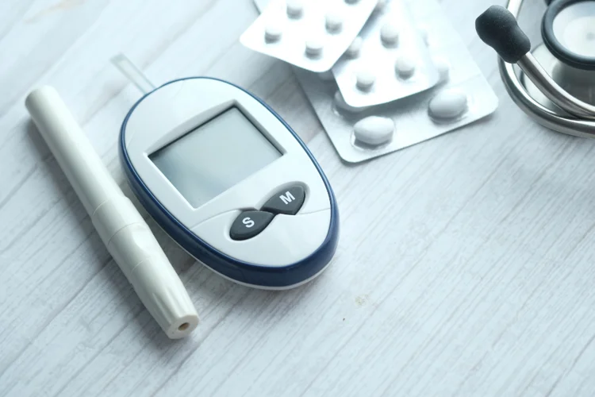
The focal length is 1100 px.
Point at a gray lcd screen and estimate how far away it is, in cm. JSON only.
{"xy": [214, 156], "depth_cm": 39.4}
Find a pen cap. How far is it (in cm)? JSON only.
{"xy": [154, 278], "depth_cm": 37.1}
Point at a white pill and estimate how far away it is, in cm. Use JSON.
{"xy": [374, 130], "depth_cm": 40.4}
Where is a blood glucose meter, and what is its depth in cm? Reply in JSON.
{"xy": [231, 182], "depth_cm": 38.9}
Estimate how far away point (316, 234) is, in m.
0.376
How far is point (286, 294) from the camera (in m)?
0.385
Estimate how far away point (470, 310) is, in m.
0.381
